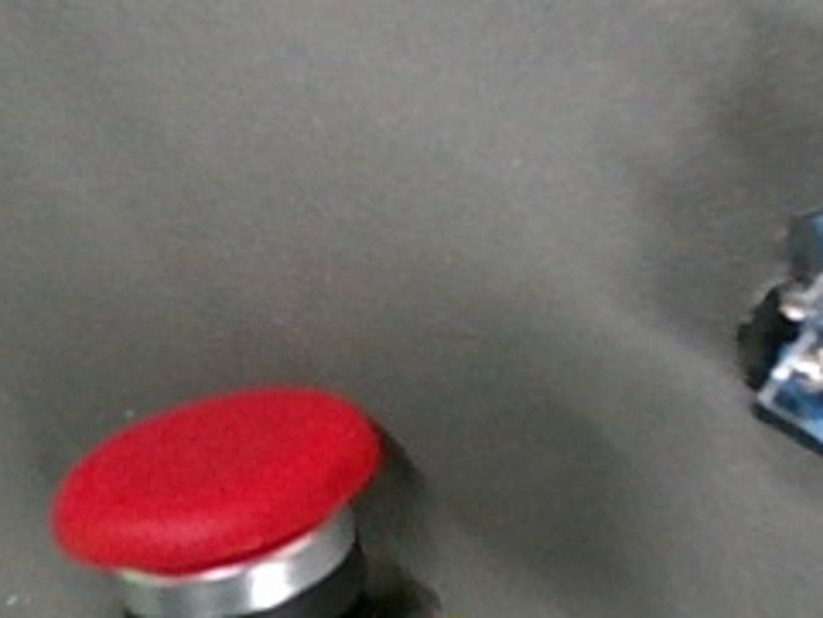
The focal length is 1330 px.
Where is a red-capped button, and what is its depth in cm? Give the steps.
Pixel: (213, 479)
Edges: (54, 522), (375, 442)
Size in pixels = √((375 - 54)² + (522 - 442)²) = 331 px
Real size ≈ 3.7 cm
Depth = focal length · real size / size in pixels = 1330 · 3.7 / 331 = 14.9 cm
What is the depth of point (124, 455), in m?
0.153
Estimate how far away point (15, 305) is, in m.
0.173
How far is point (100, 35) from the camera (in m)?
0.164
